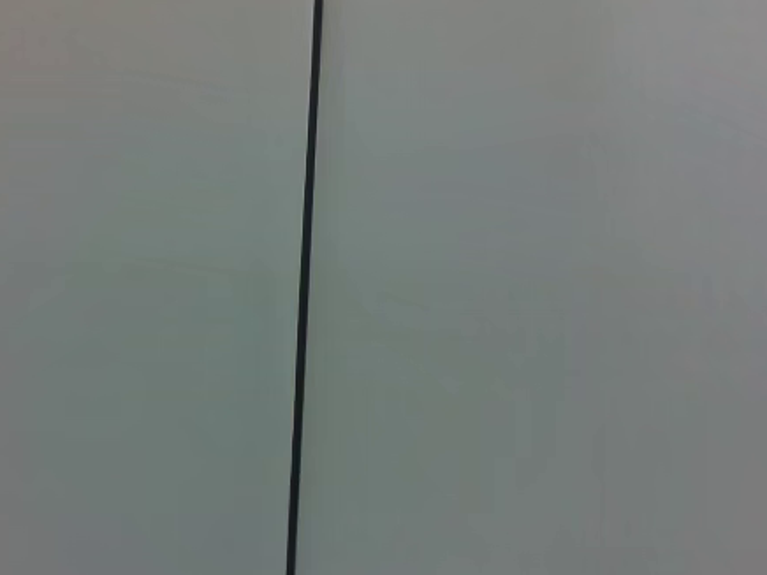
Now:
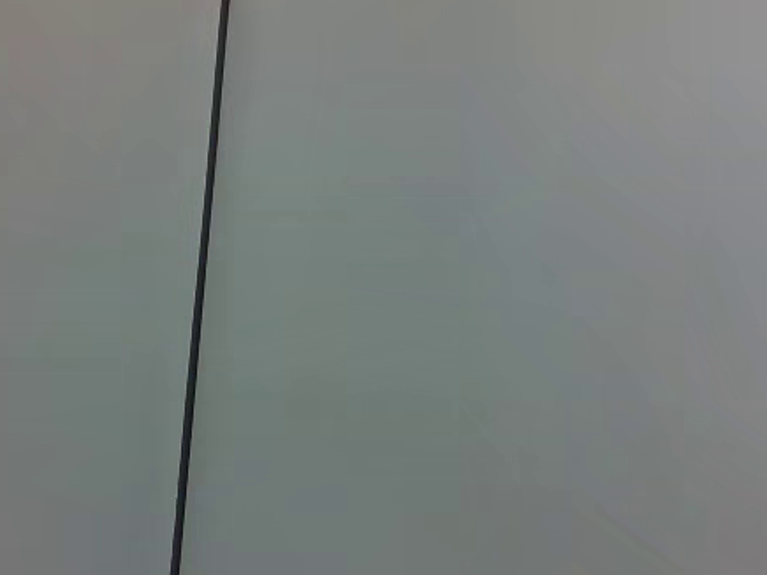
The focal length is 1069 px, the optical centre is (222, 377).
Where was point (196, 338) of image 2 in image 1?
[308, 227]
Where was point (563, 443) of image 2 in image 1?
[716, 325]
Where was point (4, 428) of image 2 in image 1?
[111, 329]
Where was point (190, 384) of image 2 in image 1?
[304, 276]
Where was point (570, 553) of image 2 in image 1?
[724, 442]
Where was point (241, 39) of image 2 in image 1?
out of view
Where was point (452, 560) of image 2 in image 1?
[594, 454]
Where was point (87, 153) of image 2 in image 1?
[184, 30]
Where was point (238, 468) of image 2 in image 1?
[358, 364]
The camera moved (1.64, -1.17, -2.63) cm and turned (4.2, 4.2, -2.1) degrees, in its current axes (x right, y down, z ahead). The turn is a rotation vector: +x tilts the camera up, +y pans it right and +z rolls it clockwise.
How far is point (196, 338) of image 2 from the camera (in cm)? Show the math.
Match in image 1: (308, 227)
Lens distortion: small
Corrected for the turn = (308, 227) rotated by (-4.2, -4.2, 2.1) degrees = (233, 308)
Parallax in x = 233 - 196 = 37 px
Pixels from centre = 233 - 222 = 11 px
Depth = (focal length * move right - pixels from centre * move ahead) / parallax = (1069 * 1.64 - 11 * (-2.63)) / 37 = (1753.16 - (-28.93)) / 37 = 1782.09 / 37 = 48.2 cm
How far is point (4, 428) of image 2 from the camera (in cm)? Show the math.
Match in image 1: (111, 329)
Lens distortion: small
Corrected for the turn = (111, 329) rotated by (-4.2, -4.2, 2.1) degrees = (32, 402)
Parallax in x = 32 - 4 = 28 px
Pixels from centre = 32 - 222 = -190 px
Depth = (focal length * move right - pixels from centre * move ahead) / parallax = (1069 * 1.64 - (-190) * (-2.63)) / 28 = (1753.16 - 499.7) / 28 = 1253.46 / 28 = 44.8 cm
